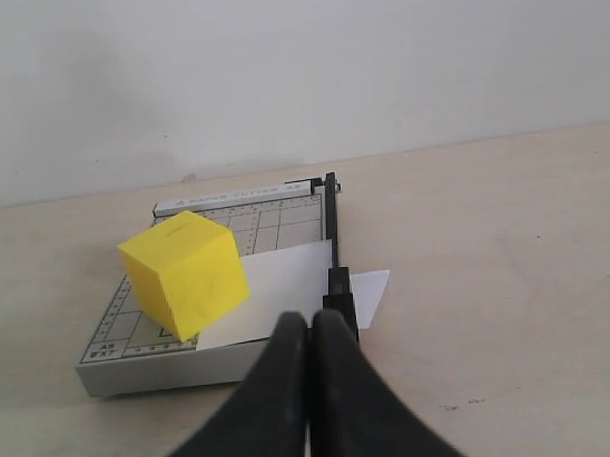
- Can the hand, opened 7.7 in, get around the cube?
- yes
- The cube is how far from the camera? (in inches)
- 14.6 in
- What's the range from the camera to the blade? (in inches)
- 19.1 in
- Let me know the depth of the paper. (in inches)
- 18.2 in
